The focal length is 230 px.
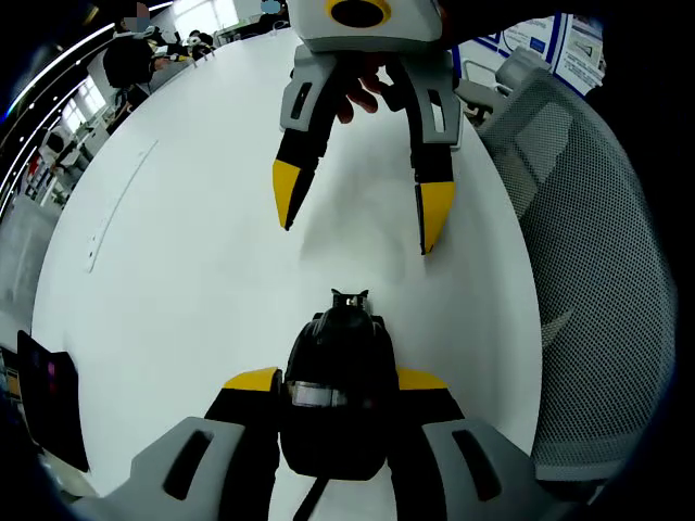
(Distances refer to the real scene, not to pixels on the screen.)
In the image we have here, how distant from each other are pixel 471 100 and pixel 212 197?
150.8 centimetres

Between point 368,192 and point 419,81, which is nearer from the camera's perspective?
point 419,81

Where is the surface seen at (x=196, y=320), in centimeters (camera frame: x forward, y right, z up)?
(16.6, -12.6, -4.9)

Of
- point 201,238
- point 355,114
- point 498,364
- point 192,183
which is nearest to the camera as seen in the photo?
point 498,364

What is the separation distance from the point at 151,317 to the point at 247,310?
0.385 feet

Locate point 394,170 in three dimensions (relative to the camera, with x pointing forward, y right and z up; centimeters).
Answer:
(21.8, 5.4, 9.6)

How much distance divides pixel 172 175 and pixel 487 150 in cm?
45.9

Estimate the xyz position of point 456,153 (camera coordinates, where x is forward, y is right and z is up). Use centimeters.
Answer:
(22.9, 13.8, 13.4)

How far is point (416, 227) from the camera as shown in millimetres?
191

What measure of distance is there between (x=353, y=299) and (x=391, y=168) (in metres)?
0.144

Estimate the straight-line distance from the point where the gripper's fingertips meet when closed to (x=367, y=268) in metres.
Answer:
0.085

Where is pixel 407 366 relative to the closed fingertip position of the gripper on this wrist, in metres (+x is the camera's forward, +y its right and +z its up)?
(0.033, 0.044, -0.014)

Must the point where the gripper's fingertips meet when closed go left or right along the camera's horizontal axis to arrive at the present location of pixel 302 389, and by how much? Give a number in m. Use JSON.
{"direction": "left", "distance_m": 0.017}

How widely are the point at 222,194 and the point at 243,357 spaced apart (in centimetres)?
17.1

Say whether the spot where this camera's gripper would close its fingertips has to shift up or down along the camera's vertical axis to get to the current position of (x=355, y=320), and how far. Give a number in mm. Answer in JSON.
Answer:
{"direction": "up", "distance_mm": 34}

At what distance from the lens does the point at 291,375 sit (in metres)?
0.078

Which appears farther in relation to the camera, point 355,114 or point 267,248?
point 355,114

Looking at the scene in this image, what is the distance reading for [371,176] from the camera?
21.6 centimetres

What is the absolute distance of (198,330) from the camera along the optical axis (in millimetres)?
163

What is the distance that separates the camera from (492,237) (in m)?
0.184

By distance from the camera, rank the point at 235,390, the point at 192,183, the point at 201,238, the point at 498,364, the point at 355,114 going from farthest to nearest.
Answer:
the point at 355,114
the point at 192,183
the point at 201,238
the point at 498,364
the point at 235,390

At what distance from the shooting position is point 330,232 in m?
0.192

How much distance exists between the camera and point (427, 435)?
5.4 centimetres

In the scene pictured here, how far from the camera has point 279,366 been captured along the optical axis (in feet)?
0.497

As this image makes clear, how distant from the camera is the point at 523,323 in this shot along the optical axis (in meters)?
0.151

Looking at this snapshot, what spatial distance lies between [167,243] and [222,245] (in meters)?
0.082
